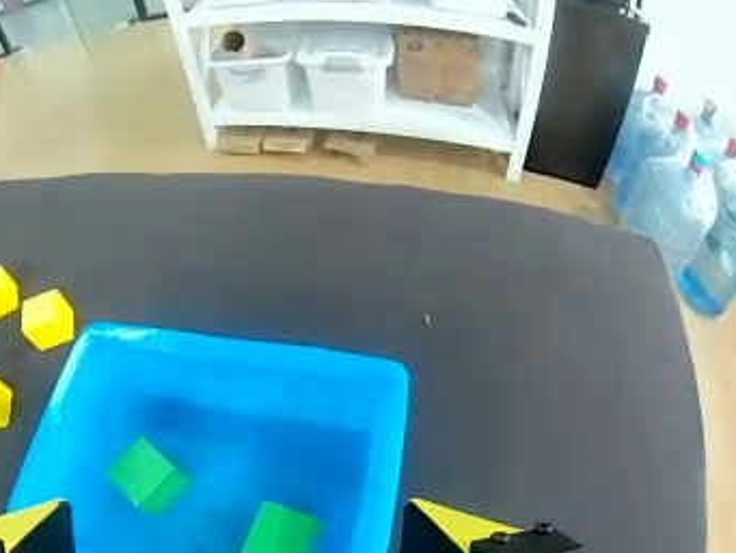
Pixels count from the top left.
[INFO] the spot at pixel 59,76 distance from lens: 88.9 in
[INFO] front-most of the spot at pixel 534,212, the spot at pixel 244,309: The spot at pixel 244,309
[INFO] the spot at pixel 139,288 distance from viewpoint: 12.4 in
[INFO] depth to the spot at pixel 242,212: 14.4 in
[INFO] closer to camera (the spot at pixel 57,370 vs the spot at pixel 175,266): The spot at pixel 57,370
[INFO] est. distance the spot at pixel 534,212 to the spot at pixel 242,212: 9.8 in
